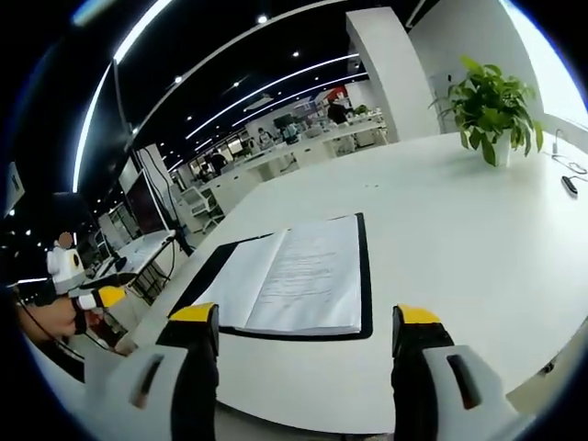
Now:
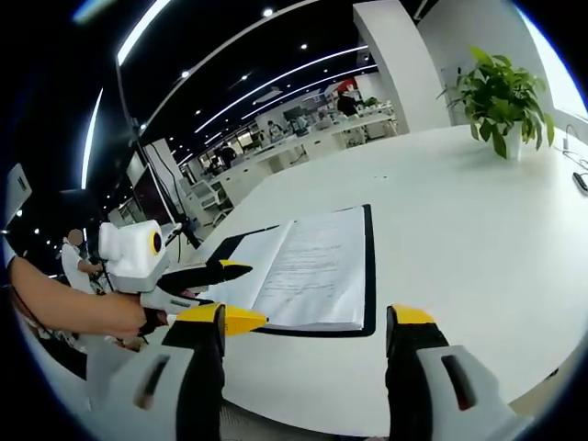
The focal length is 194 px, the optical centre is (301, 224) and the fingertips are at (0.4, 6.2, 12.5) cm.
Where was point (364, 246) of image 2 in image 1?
[358, 253]
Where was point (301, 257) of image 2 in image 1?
[298, 265]
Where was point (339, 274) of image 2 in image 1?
[335, 280]
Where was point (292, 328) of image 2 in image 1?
[291, 333]
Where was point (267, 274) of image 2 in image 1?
[264, 281]
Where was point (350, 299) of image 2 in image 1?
[347, 304]
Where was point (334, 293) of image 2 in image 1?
[332, 298]
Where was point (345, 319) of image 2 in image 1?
[344, 323]
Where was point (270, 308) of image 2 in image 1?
[269, 314]
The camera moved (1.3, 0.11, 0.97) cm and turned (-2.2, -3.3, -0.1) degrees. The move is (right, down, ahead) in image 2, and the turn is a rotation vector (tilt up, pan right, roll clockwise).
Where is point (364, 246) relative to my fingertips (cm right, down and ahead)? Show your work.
Same point in image 1: (358, 253)
Lens distortion: small
With the camera's turn undone = (358, 253) rotated by (2.2, 3.3, 0.1) degrees = (370, 246)
Parallax in x = 370 - 364 = 6 px, too small to triangulate
Depth ~ 32.7 cm
Right of the camera ~ 11.0 cm
Down from the camera ~ 3.8 cm
Offset = (right, down, depth) - fingertips = (11.0, 3.8, 32.7) - (0.4, 6.2, 12.5) = (10.6, -2.4, 20.2) cm
Is that point where the fingertips would close? no
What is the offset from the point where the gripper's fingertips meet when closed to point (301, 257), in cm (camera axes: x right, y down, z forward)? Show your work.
Same point in image 1: (298, 265)
Lens distortion: small
With the camera's turn undone = (298, 265) rotated by (2.2, 3.3, 0.1) degrees = (309, 257)
Parallax in x = 309 - 301 = 8 px, too small to triangulate
Depth ~ 36.7 cm
Right of the camera = (x - centre x) * depth / focal length = (301 - 301) * 36.7 / 194 = 0.0 cm
Down from the camera = (y - centre y) * depth / focal length = (257 - 224) * 36.7 / 194 = 6.2 cm
Offset = (right, down, depth) - fingertips = (0.0, 6.2, 36.7) - (0.4, 6.2, 12.5) = (-0.4, 0.0, 24.2) cm
Is that point where the fingertips would close? no
